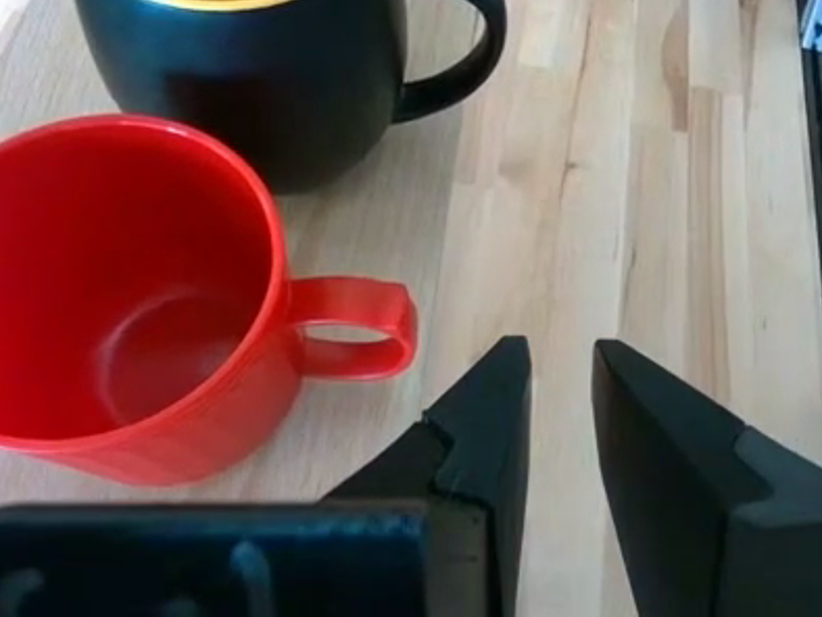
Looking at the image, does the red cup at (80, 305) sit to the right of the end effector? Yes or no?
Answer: no
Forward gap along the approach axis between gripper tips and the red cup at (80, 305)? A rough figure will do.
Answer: Roughly 4 inches ahead of the tips.
